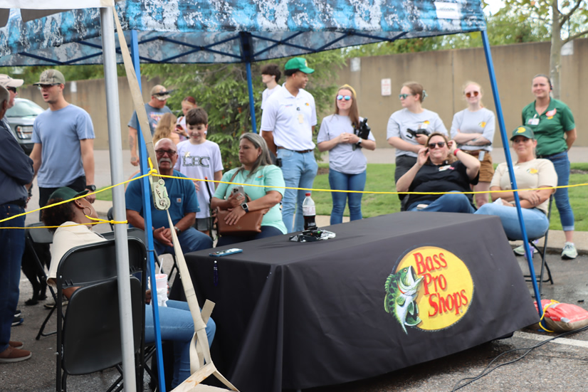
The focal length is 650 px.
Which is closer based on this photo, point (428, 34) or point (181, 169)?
point (428, 34)

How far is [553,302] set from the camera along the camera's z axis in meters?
4.57

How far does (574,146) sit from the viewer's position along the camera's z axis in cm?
1589

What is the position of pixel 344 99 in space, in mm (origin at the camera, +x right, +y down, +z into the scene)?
(513, -982, 6627)

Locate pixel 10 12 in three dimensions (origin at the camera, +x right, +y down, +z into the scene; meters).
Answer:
(-1.79, -1.16, 4.04)

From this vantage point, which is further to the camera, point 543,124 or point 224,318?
point 543,124

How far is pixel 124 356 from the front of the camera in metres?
2.88

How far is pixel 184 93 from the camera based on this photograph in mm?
13556

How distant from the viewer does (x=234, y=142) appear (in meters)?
12.9

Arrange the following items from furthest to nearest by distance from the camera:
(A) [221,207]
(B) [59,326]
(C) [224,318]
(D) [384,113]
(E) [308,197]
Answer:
(D) [384,113] > (A) [221,207] > (E) [308,197] > (C) [224,318] > (B) [59,326]

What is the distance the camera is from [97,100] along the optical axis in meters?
24.3

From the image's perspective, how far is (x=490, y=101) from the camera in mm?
16846

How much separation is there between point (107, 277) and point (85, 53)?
3.24m

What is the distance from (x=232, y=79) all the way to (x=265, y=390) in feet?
33.9

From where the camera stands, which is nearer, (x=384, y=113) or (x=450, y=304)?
(x=450, y=304)

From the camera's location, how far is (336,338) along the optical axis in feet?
11.0

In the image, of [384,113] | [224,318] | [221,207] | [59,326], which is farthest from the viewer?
[384,113]

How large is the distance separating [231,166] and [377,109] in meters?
6.82

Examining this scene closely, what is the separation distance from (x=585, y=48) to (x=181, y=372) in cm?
1501

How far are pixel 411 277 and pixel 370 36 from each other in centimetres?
245

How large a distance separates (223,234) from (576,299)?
2.79m

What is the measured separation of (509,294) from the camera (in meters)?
4.15

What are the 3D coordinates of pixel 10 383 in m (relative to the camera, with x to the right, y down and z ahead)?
(-1.75, 1.15, 3.98)
